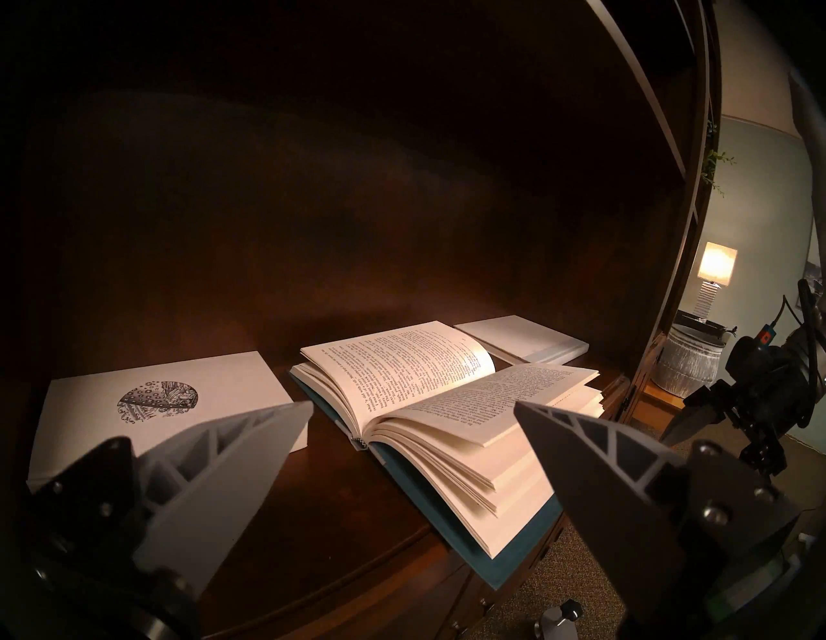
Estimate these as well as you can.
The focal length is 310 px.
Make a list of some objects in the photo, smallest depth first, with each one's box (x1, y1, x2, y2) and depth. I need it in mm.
- open book: [291, 322, 602, 558], 362 mm
- white book: [456, 315, 589, 364], 608 mm
- table lamp: [694, 242, 737, 320], 1965 mm

